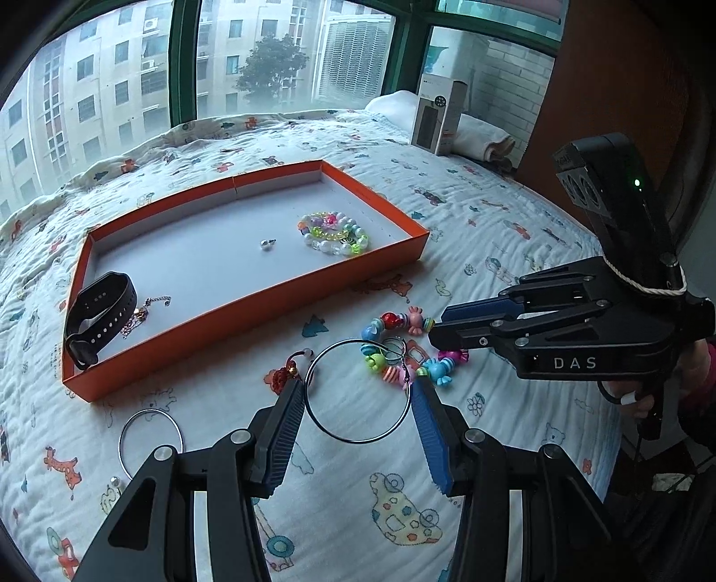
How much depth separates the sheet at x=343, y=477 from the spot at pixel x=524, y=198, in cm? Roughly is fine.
~30 cm

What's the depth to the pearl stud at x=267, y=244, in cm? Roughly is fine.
~23 cm

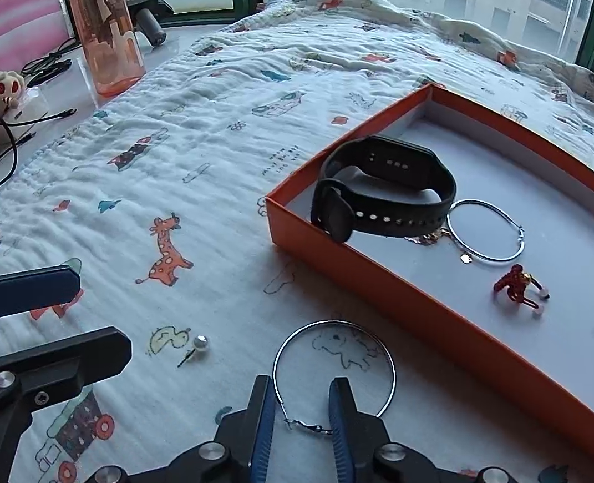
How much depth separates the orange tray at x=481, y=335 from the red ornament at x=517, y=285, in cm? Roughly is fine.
~3 cm

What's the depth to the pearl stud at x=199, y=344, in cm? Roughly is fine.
~14 cm

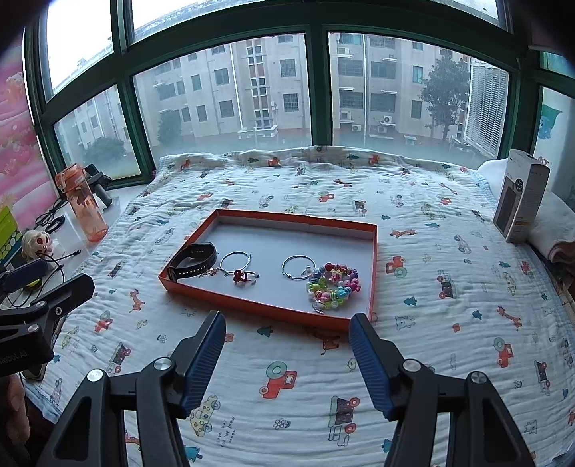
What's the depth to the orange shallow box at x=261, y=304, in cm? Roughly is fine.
~28 cm

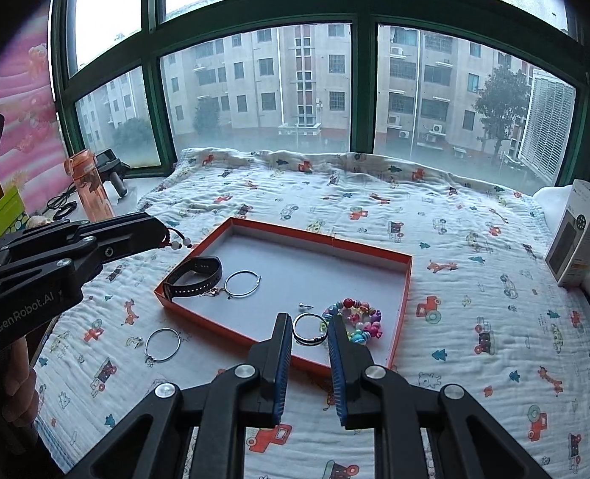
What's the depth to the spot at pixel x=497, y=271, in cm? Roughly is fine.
~33 cm

